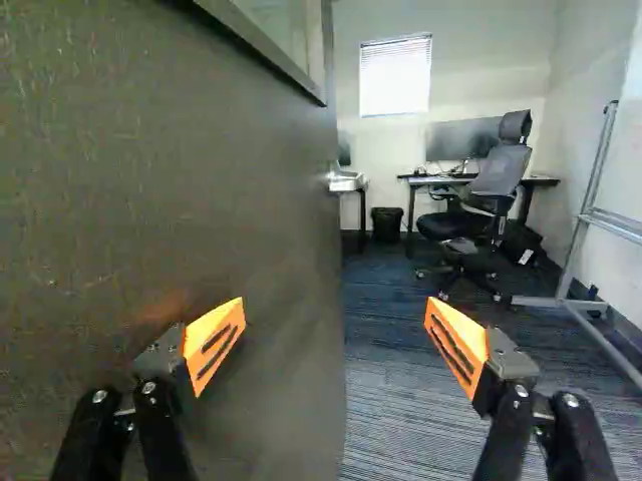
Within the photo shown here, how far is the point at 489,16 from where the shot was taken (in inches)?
83.53

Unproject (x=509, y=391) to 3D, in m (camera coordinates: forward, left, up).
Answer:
(0.103, -0.079, -0.062)

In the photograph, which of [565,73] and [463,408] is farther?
[565,73]

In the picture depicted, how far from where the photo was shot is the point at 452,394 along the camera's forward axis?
1.07 metres

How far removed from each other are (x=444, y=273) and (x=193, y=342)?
228.6 cm

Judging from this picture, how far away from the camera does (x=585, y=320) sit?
4.363 ft

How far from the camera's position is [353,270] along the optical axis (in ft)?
7.55

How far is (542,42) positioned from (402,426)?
10.796 ft

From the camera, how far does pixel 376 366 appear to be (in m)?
1.25

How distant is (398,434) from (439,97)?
113.11 inches

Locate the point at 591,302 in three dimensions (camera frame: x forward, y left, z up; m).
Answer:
(1.472, -1.659, -0.324)

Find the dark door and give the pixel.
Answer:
(180, 190)

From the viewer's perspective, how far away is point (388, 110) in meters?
2.59

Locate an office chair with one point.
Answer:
(483, 190)

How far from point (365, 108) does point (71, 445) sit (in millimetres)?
3081

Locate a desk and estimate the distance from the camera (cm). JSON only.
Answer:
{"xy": [541, 181], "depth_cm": 207.9}

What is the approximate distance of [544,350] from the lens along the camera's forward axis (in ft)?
4.13

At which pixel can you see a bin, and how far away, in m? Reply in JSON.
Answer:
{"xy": [387, 224], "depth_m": 2.795}

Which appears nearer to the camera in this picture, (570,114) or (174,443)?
(174,443)

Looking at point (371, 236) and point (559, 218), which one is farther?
point (371, 236)

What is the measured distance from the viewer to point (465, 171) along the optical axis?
8.452ft
